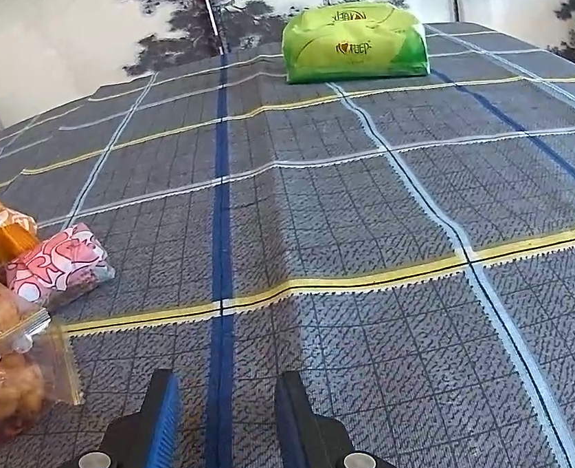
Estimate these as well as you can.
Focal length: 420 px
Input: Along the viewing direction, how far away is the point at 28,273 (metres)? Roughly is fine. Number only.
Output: 0.17
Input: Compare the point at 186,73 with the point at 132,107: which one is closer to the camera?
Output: point at 132,107
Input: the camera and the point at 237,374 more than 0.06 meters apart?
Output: yes
